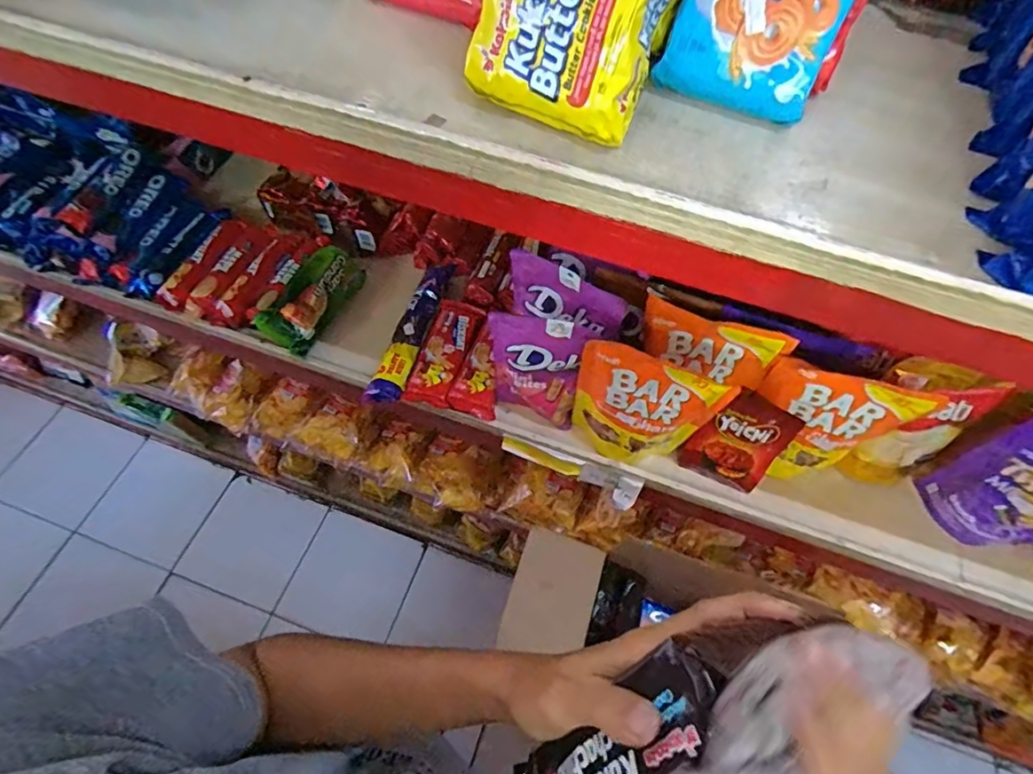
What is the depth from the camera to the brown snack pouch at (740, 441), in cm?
65.4
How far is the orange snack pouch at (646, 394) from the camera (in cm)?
61.6
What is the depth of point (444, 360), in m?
0.725
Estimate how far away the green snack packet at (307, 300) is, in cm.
75.3
